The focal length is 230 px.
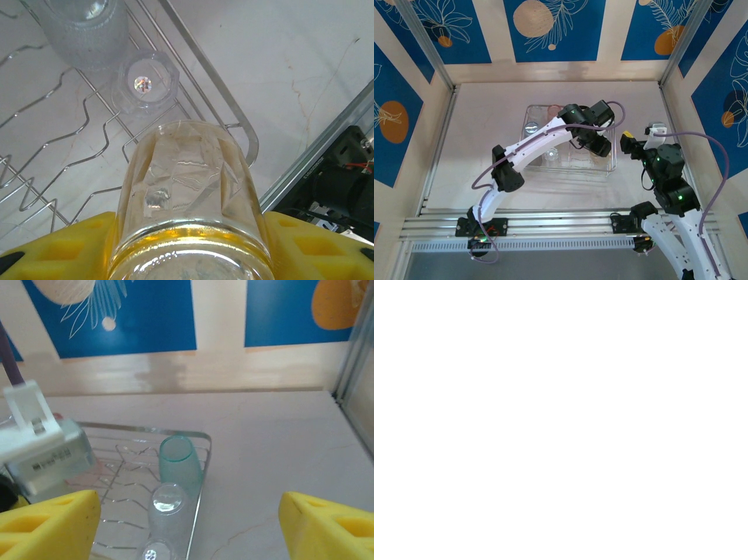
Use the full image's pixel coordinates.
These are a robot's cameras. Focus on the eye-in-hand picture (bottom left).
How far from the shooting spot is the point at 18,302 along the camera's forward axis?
0.59 metres

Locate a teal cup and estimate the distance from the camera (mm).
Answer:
[178,458], 345 mm

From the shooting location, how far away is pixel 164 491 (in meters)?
0.32

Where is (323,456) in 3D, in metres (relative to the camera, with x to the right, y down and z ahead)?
(0.279, 0.074, 0.461)

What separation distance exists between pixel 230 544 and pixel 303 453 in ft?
0.79

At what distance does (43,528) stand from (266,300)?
596 mm

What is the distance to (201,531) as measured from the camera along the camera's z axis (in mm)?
377

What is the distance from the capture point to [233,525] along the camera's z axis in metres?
0.38

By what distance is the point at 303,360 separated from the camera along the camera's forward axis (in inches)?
23.69

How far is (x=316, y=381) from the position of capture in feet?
2.09

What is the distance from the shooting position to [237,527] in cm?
37.5

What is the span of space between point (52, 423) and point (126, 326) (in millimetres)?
536

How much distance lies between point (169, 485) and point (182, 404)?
13.85 inches

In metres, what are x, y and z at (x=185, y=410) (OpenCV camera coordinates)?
(-0.001, -0.026, 0.629)

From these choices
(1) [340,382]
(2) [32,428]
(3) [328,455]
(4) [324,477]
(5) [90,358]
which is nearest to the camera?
(2) [32,428]

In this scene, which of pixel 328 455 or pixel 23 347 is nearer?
pixel 328 455

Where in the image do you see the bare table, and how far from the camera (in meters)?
[280,455], 0.476 meters

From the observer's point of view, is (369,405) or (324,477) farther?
(369,405)

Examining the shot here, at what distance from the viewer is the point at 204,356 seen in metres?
0.63
